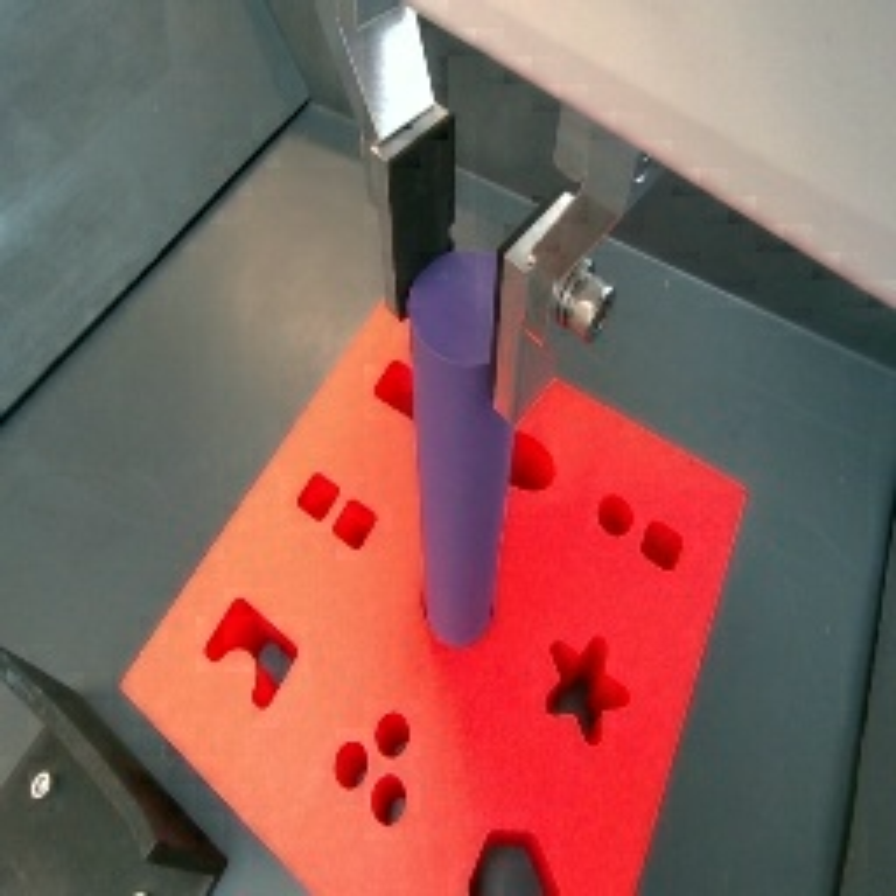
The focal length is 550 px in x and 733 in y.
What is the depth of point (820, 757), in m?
0.272
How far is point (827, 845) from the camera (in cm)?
25.7
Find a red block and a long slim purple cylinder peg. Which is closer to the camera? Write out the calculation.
Red block: pixel (299, 670), depth: about 25.3 cm
Long slim purple cylinder peg: pixel (463, 439), depth: about 15.4 cm
Compare the depths: 15.4 < 25.3
Closer: long slim purple cylinder peg
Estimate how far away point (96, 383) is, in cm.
39.6
